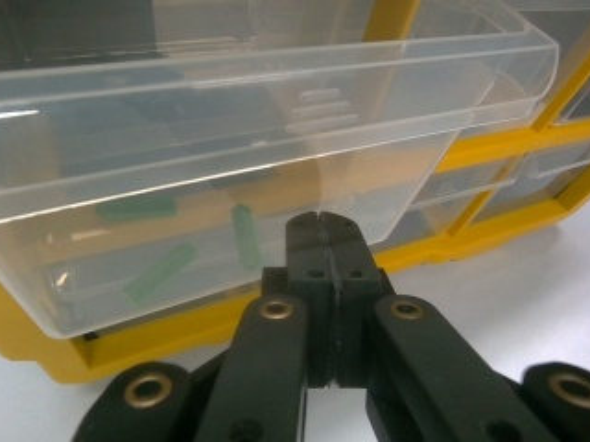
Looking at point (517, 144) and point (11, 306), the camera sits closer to point (11, 306).
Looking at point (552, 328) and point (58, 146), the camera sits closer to point (58, 146).
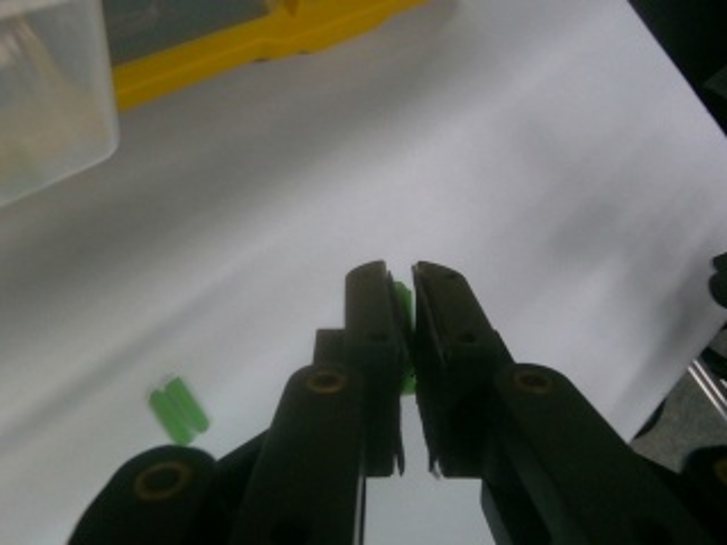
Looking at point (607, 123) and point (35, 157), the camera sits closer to point (35, 157).
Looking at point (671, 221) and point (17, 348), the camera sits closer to point (17, 348).
